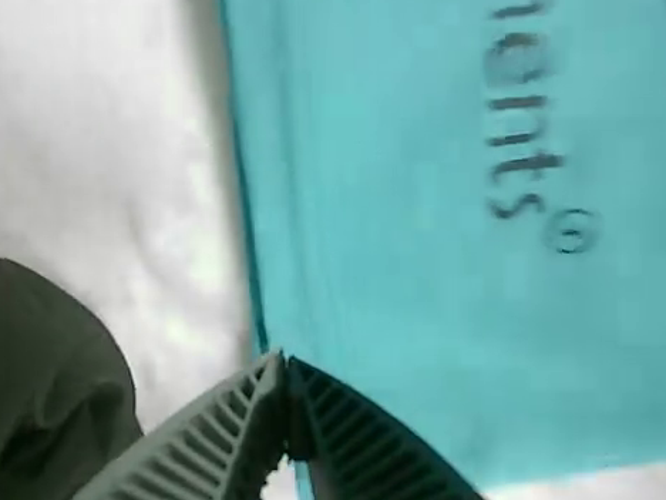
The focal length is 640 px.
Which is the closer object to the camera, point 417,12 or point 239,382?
point 239,382

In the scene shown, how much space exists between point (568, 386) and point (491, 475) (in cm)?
3.5

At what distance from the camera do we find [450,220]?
6.56 inches

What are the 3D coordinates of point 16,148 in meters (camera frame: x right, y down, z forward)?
(-0.081, -0.026, 0.163)

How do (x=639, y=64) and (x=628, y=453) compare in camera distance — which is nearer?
(x=639, y=64)

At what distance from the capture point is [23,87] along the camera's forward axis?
15.8 centimetres

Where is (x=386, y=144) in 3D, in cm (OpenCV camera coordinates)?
(1.3, -2.6, 16.0)

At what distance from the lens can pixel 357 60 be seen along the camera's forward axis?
15.3cm

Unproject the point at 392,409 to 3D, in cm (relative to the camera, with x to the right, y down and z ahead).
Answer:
(1.7, 4.6, 18.4)

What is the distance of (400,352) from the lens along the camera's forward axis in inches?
7.01

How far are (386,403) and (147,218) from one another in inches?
3.31

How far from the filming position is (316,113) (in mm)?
156

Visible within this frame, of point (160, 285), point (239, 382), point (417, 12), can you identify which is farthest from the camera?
point (160, 285)

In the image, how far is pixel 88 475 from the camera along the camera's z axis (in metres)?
0.17

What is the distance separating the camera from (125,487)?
89 mm

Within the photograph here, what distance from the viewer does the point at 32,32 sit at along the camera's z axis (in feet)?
0.50

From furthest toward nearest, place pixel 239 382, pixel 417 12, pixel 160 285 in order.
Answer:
1. pixel 160 285
2. pixel 417 12
3. pixel 239 382

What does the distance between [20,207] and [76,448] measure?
65mm

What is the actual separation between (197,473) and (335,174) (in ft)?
0.28

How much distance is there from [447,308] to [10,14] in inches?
5.15

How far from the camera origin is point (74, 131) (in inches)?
6.35

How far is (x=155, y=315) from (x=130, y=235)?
2.4cm

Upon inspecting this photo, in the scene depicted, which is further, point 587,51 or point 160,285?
point 160,285
